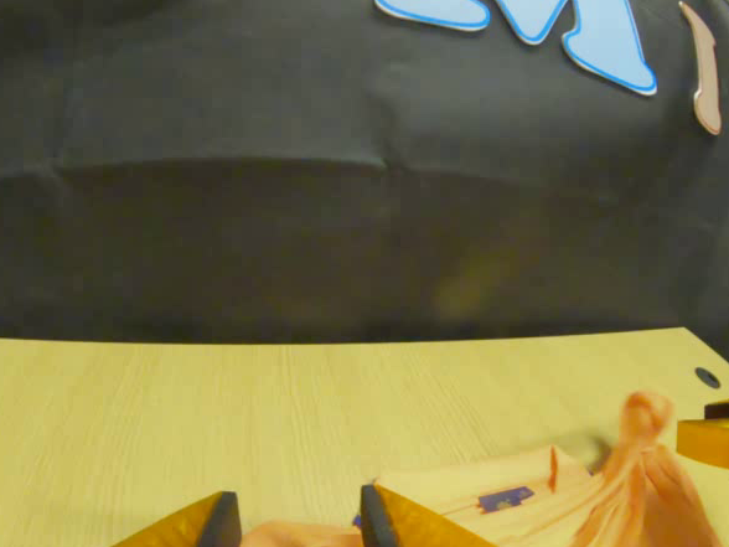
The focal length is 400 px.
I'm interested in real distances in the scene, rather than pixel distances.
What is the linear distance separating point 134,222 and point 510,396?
1.285ft

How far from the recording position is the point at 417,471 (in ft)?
0.770

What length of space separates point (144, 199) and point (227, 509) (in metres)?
0.310

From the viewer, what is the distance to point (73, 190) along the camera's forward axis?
294 mm

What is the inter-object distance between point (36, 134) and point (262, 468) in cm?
39.1

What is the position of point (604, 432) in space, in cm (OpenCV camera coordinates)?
(23.2, 15.5, 29.3)

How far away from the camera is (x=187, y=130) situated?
304mm

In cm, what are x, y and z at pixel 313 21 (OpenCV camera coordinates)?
(-3.4, -26.2, 29.1)

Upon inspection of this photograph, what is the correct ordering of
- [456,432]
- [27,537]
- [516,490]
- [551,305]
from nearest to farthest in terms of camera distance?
[27,537] < [516,490] < [456,432] < [551,305]

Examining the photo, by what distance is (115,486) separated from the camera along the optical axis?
0.176m

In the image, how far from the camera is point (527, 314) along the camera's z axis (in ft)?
1.487

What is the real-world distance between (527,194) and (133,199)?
1.265ft

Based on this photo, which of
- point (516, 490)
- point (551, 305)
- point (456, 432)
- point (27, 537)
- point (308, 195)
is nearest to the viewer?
point (27, 537)

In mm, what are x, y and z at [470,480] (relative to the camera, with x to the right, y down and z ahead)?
(77, 153, 226)

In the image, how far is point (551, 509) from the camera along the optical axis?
0.201 metres

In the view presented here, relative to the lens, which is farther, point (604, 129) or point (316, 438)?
point (604, 129)

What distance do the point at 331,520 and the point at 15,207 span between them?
0.424 m

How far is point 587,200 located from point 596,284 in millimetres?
135

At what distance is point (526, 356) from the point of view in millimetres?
396

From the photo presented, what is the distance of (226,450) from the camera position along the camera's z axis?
228mm

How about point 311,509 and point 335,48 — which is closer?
point 311,509

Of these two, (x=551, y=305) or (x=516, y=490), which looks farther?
(x=551, y=305)

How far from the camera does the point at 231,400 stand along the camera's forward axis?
0.903ft
